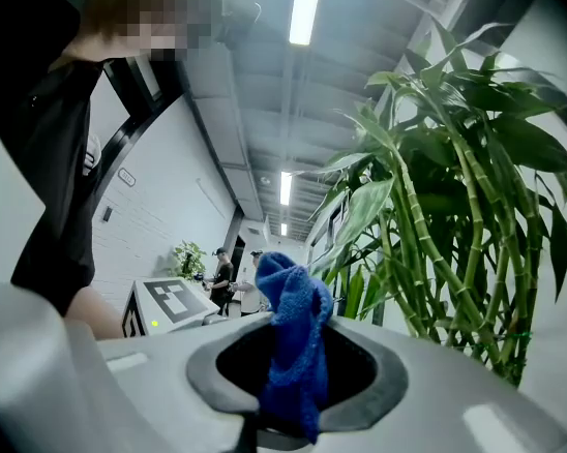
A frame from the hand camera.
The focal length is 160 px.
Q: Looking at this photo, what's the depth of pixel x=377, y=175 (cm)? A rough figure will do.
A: Pixel x=377, y=175 sits about 32 cm away.
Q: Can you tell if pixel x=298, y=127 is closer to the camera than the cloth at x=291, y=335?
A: No
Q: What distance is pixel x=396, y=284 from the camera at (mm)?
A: Approximately 216 mm.
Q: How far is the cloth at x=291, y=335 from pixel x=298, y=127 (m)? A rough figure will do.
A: Around 2.65 m.
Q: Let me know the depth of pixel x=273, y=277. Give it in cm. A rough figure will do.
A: I'd estimate 10 cm.
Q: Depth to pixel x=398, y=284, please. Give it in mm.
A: About 215 mm from the camera.
